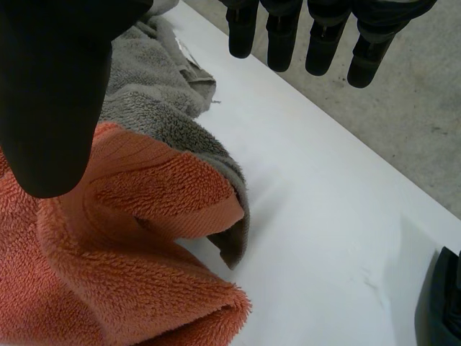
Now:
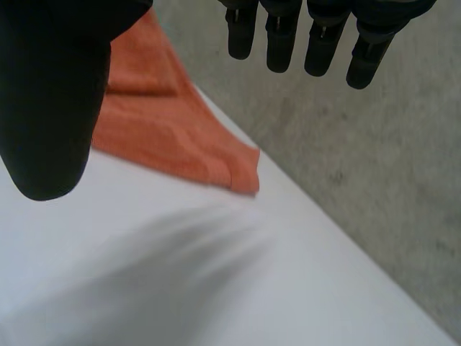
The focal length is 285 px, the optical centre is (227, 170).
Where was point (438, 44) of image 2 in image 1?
out of view
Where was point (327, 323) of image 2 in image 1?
[337, 201]
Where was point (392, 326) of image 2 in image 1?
[390, 200]
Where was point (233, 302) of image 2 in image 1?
[262, 194]
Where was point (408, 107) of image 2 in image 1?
out of view
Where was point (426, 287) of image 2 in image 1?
[422, 167]
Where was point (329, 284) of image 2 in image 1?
[337, 174]
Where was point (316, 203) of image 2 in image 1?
[321, 108]
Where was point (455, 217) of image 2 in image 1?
[450, 101]
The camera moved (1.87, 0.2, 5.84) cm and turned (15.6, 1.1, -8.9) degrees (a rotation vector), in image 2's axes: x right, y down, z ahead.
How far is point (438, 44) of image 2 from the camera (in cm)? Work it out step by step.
Same point in image 1: out of view, so can't triangulate
Depth by eye ≈ 47.4 cm
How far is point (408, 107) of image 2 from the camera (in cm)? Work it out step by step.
Same point in image 1: out of view, so can't triangulate
Depth by eye ≈ 50.2 cm
